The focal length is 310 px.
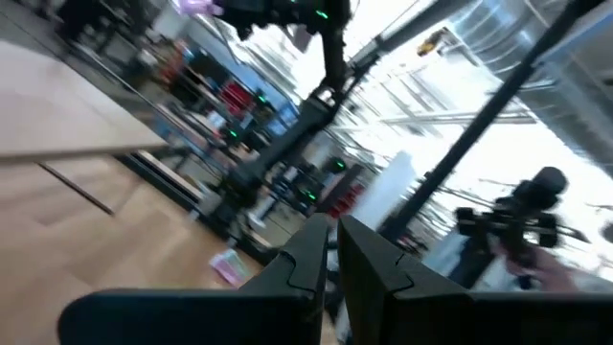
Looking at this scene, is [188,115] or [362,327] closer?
[362,327]

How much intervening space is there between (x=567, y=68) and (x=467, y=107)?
152.2 cm

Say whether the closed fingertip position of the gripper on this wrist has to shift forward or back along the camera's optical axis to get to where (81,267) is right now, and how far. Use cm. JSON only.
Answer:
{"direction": "forward", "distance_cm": 25.1}

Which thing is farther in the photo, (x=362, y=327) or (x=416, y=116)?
(x=416, y=116)

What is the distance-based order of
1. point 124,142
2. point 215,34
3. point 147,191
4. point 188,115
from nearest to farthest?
point 124,142
point 147,191
point 188,115
point 215,34

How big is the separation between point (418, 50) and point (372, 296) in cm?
350.9

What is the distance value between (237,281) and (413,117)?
3.961 metres

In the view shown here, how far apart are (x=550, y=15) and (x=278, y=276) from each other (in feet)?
7.873

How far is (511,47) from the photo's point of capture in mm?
2045

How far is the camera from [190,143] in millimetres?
1684

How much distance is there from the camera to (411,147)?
427.4cm

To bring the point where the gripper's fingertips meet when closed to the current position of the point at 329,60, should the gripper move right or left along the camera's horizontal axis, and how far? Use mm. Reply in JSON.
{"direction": "right", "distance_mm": 33}

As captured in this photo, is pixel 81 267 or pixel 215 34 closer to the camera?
pixel 81 267

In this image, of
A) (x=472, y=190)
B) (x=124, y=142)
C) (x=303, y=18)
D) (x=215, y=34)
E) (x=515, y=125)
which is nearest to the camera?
(x=124, y=142)

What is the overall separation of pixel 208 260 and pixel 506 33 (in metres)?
2.299

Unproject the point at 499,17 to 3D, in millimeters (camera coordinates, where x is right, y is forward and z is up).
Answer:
(1207, 1938, 994)

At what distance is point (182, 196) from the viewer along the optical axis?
0.715 metres

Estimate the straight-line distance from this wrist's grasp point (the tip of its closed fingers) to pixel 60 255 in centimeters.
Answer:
39.3

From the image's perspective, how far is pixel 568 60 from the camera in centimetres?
201.4

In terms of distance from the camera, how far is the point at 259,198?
0.745m

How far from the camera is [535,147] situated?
3.072 meters

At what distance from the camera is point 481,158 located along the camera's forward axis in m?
3.679

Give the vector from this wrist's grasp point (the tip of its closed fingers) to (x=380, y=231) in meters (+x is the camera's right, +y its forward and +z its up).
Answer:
(0.172, 0.671, -0.122)

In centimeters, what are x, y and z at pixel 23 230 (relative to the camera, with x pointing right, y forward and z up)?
(-32.3, 34.8, -6.3)

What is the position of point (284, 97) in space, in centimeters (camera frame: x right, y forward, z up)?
(-29.7, 392.2, 98.3)

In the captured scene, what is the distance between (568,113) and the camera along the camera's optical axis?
7.355 ft

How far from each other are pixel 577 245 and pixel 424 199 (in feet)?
9.343
